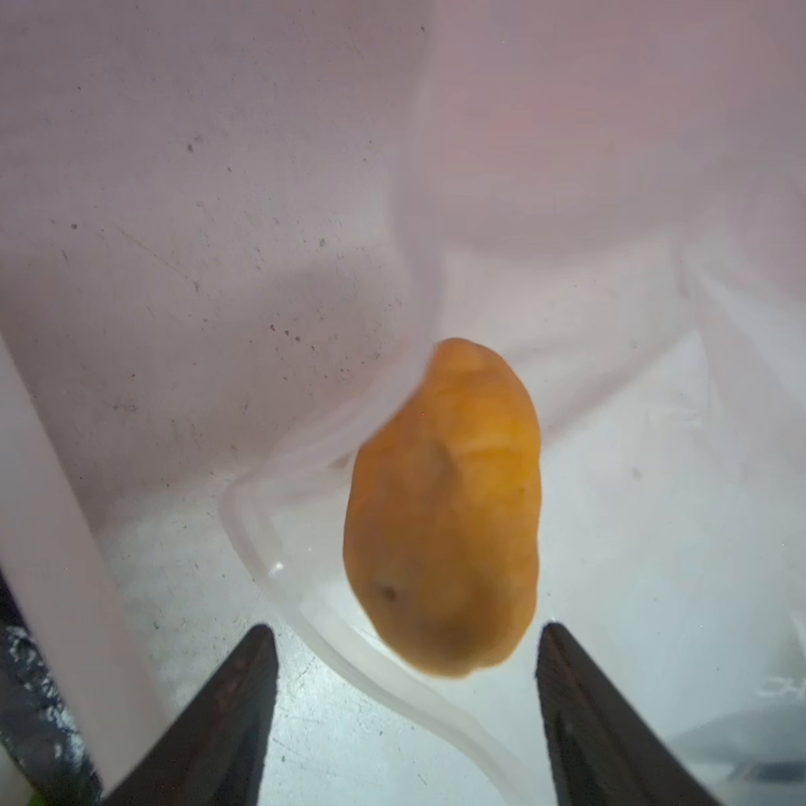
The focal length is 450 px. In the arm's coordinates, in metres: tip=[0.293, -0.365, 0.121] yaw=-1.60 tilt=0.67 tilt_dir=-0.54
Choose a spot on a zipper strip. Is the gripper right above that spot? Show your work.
Zipper strip: at (289, 594)
Spot straight below the gripper: (370, 617)
Error right in the picture ≈ -0.009 m
Error up in the picture ≈ -0.016 m (as if seen from straight overhead; perspective puts the point's pixel above the landing spot)
Picture right, in the arm's axes = (cos(yaw), sin(yaw)) = (cos(-1.60), sin(-1.60)) = (-0.029, -1.000)
Picture up, in the arm's axes = (-sin(yaw), cos(yaw)) = (1.000, -0.029)
Move = error right × picture right + error up × picture up = -0.009 × (-0.029, -1.000) + (-0.016) × (1.000, -0.029) = (-0.016, 0.009) m
Target = tip + move = (0.293, -0.365) + (-0.016, 0.009) = (0.277, -0.356) m
Distance to move = √((-0.016)² + 0.009²) = 0.018 m
Lined up (within 0.02 m)? 0.018 < 0.02, so yes
